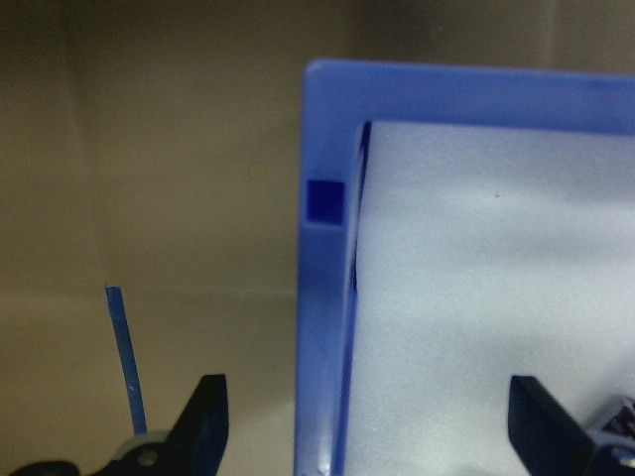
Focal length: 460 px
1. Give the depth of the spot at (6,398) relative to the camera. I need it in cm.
Close to 32.0 centimeters.
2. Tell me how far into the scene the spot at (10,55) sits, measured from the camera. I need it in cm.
About 23.8 centimeters.
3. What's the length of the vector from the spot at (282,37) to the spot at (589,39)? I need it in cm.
Around 14.2 centimeters, point to point.
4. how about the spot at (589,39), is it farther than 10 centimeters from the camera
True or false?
True.
